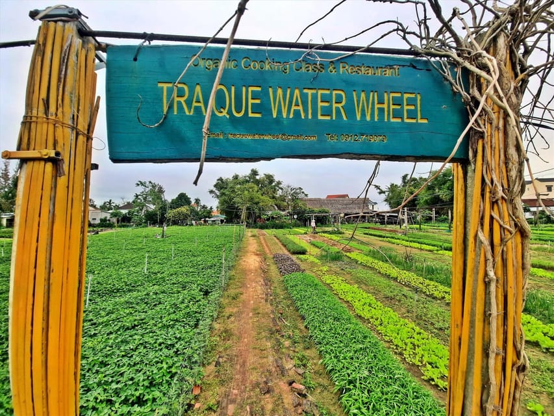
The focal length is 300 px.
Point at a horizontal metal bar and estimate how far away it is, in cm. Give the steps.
Position in the image: (247, 43)
Endpoints: (81, 32), (416, 53)
Size in the image = √((416 - 81)² + (53 - 32)²) = 336 px
Real size ≈ 138.7 cm
Depth = focal length · real size / size in the image = 300 · 138.7 / 336 = 123.8 cm
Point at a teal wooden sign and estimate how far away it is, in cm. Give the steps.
Position in the image: (280, 105)
Endpoints: (108, 100), (467, 116)
Size in the image = √((467 - 108)² + (116 - 100)²) = 359 px
Real size ≈ 150.6 cm
Depth = focal length · real size / size in the image = 300 · 150.6 / 359 = 125.8 cm
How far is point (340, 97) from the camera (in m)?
1.296
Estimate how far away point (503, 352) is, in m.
1.173
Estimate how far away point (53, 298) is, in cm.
106.0
